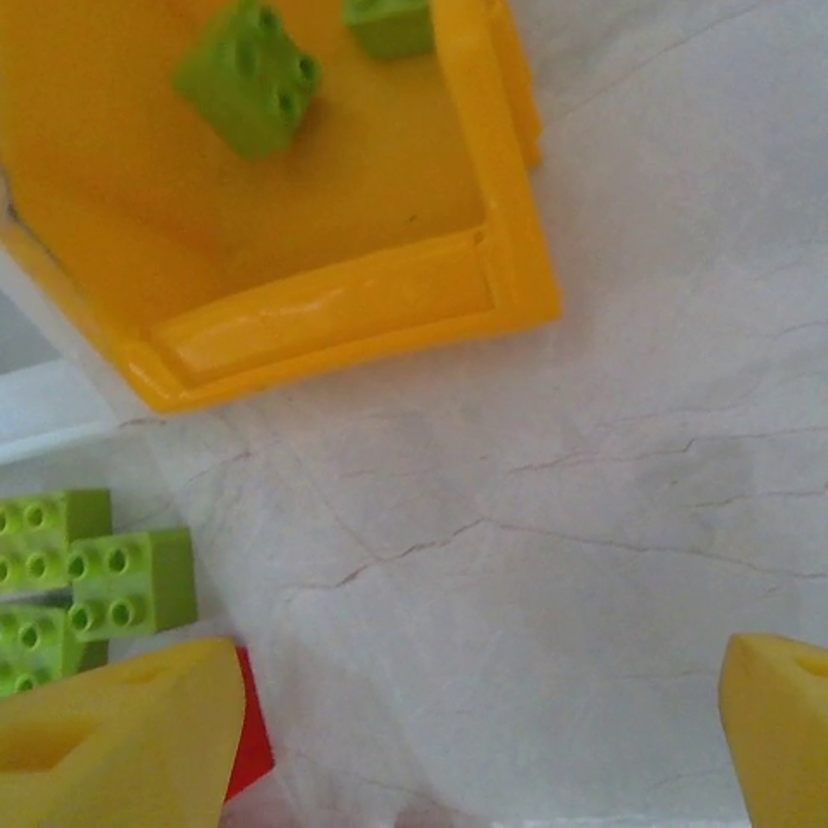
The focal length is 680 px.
If I pad the canvas so the orange-yellow rectangular plastic bin near (221, 275) ends up centred, which side needs no padding, left or right?
Answer:
right
Should the gripper head left in the camera's view if it wants to get sideways closer to the lime green lego near (247, 78)?
Answer:
yes
